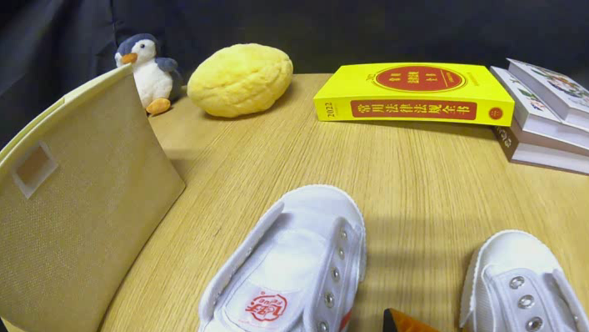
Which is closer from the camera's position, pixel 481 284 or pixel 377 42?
pixel 481 284

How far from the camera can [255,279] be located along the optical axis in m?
0.126

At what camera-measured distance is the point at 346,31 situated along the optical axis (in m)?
0.548

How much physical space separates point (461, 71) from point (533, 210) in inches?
11.01

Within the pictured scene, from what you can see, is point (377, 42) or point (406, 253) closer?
point (406, 253)

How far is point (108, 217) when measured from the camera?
0.197 meters

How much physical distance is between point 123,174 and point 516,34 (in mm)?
731

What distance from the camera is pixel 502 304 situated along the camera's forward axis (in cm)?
9.4

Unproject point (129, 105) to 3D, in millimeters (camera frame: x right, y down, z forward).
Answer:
(-151, -68, 211)

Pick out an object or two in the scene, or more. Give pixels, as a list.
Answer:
- small label window [35, 170]

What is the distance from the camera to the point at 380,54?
55.6 centimetres

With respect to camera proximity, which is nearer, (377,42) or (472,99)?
(472,99)

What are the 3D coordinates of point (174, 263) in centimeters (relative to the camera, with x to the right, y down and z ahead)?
(-11.3, 9.4, 21.7)

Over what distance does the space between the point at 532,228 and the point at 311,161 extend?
0.257 m

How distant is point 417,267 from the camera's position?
17.9 centimetres

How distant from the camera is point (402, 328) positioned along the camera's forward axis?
0.102 metres

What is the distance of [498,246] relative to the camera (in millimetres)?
138

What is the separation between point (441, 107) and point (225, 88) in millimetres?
297
